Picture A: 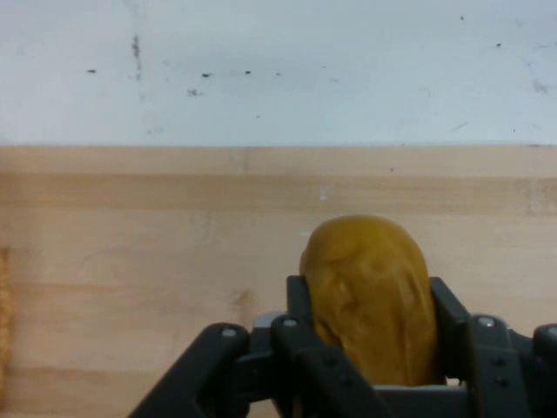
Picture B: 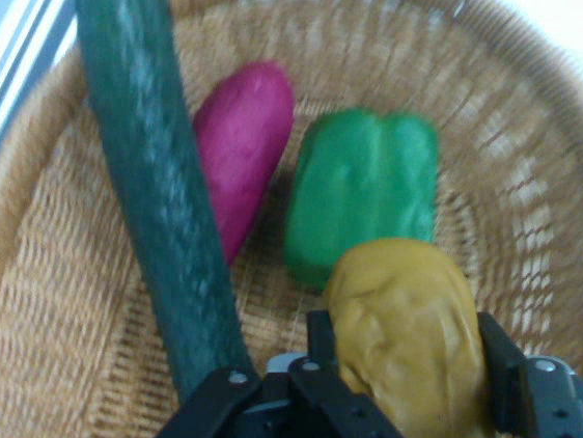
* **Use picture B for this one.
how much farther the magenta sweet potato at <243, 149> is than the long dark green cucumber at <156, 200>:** 45 millimetres
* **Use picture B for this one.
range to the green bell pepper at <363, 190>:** 263 millimetres
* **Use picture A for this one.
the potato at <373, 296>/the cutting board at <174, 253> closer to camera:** the potato
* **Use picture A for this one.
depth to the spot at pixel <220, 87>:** 352 millimetres
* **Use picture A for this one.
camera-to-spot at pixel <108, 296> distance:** 307 millimetres
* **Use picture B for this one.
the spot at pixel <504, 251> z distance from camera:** 301 millimetres
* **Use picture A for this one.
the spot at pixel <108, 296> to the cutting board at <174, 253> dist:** 44 millimetres
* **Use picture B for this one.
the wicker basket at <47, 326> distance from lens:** 306 millimetres
